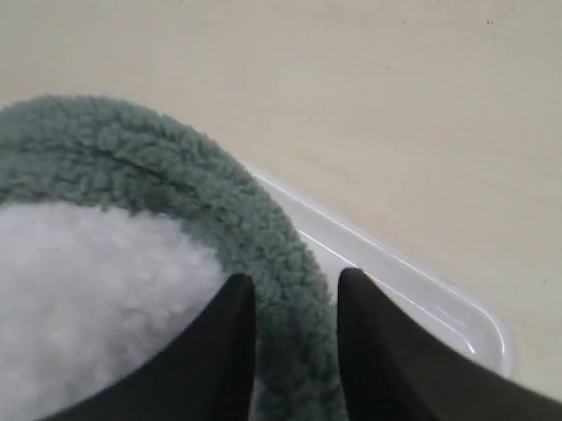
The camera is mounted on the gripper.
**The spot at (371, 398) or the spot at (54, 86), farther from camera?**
The spot at (54, 86)

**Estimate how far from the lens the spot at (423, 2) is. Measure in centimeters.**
Roughly 34.4 cm

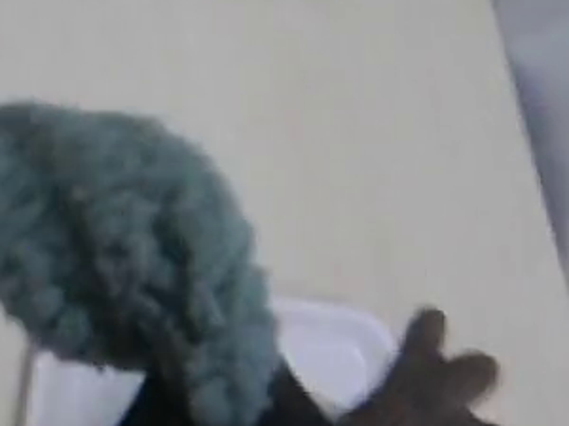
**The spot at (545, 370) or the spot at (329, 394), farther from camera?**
The spot at (545, 370)

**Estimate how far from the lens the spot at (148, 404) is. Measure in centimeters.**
Roughly 10.1 cm

